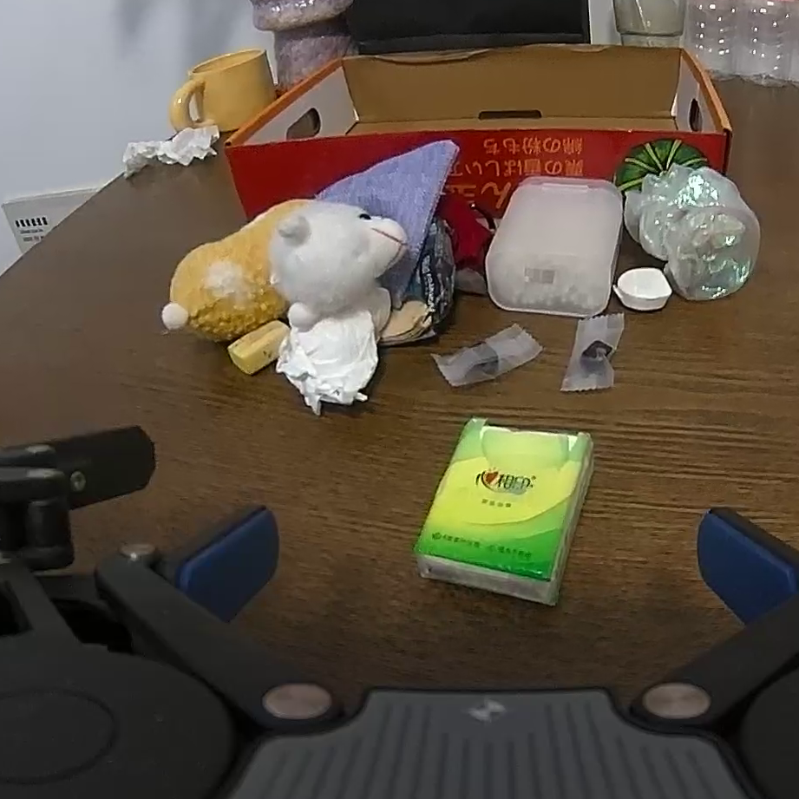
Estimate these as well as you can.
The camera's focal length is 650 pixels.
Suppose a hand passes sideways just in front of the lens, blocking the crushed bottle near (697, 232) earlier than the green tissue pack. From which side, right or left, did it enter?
right
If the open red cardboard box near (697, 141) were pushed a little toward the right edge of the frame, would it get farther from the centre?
yes
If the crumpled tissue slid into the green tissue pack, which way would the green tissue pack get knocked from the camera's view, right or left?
right
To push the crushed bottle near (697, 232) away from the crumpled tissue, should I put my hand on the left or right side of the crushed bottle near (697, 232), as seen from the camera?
left
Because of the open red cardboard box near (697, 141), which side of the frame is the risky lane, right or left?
right
